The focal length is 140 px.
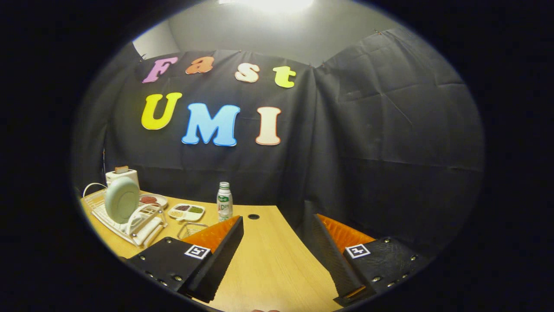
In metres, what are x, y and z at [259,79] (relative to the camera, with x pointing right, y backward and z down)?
(-0.165, -0.928, -0.730)

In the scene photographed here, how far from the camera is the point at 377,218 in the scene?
471 mm

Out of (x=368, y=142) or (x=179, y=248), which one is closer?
(x=179, y=248)

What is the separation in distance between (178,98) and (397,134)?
1.310 metres

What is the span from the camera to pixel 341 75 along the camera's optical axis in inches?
29.70

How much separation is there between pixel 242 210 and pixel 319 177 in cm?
51.6

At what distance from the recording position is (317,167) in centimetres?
90.3

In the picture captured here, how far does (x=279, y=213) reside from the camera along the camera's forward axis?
2.091 feet

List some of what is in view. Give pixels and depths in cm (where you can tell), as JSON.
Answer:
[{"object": "counter", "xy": [272, 264], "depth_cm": 25.7}, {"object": "white dish rack", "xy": [130, 225]}]

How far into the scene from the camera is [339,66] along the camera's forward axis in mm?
767

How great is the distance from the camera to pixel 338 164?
0.801m

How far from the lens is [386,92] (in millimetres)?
474

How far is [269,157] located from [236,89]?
0.627 m

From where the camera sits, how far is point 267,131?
0.943 m

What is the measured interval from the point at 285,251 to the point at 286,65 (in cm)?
145.0

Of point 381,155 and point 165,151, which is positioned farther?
point 165,151

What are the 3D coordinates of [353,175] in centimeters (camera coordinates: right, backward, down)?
(38.3, -67.5, 8.5)

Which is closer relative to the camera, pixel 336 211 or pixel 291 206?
pixel 336 211
